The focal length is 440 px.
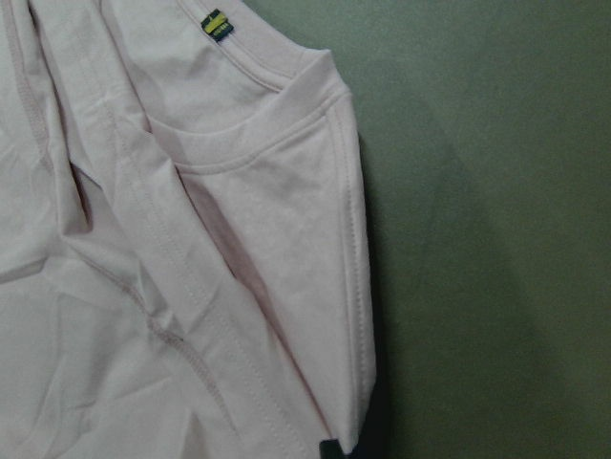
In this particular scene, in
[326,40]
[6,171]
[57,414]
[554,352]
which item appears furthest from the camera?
[6,171]

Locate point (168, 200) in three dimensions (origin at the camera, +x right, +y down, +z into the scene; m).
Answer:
(-0.070, -0.014, 0.225)

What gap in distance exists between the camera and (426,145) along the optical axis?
0.646 feet

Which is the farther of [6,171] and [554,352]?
[6,171]

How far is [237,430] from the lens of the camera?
202mm

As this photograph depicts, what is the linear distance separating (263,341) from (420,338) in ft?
0.228

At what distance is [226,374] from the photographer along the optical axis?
0.671 feet

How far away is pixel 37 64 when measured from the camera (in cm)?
27.4

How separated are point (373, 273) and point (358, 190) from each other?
0.038 m

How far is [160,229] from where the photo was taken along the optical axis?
222 millimetres

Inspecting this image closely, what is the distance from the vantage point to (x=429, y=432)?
189 millimetres

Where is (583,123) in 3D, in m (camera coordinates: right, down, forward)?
(0.115, -0.043, 0.183)

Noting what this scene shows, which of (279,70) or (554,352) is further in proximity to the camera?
(279,70)

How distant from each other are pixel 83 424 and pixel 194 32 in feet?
0.721

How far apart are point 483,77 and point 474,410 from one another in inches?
5.62

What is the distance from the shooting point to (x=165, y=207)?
22.4 cm

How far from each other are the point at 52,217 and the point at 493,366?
0.242 metres

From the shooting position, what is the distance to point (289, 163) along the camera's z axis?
214mm

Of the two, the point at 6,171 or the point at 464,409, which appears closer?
the point at 464,409

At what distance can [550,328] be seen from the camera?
0.181m

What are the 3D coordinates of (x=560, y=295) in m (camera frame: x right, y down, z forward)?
(0.104, 0.028, 0.181)

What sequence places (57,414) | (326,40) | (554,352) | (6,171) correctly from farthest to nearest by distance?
(6,171), (57,414), (326,40), (554,352)
